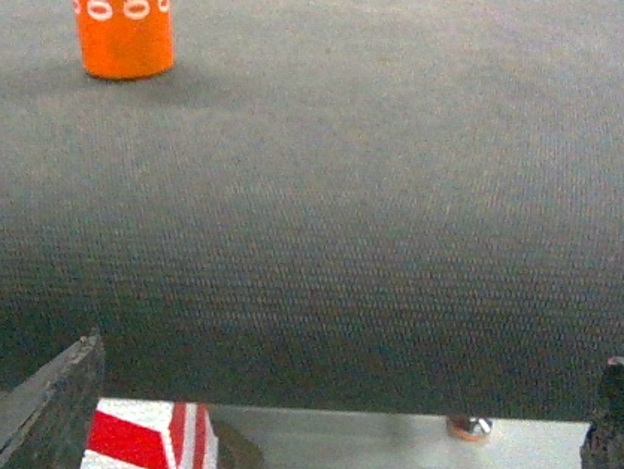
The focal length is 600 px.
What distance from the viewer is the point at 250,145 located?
0.23 metres

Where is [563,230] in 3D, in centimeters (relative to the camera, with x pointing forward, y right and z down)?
(20.7, 8.4, -0.1)

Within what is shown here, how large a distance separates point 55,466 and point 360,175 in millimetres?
156

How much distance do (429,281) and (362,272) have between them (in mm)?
22

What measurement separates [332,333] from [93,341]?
10.3 centimetres

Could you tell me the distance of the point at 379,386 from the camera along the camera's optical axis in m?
0.20

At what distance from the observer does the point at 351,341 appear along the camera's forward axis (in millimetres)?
197

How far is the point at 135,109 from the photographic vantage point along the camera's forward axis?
26.1cm

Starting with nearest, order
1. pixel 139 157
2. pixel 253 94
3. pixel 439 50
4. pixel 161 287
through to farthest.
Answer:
pixel 161 287
pixel 139 157
pixel 253 94
pixel 439 50

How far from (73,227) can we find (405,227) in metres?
0.11

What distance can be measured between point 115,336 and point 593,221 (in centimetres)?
16.4

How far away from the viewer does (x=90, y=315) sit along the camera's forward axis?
188mm

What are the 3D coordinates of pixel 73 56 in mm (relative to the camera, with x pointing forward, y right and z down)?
(326, -134, -100)

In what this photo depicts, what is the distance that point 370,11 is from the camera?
18.00 inches

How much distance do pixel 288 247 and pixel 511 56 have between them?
0.771ft

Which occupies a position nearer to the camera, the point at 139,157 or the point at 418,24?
the point at 139,157

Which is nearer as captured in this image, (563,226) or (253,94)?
(563,226)

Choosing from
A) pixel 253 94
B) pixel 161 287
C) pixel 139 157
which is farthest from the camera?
pixel 253 94

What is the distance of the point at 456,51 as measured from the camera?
36.6cm

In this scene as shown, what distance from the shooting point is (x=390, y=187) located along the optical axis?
21.5cm

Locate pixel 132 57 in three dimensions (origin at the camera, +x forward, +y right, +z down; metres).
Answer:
(0.284, -0.088, -0.086)

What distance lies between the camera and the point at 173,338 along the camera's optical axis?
193mm

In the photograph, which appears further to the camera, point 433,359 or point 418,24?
point 418,24
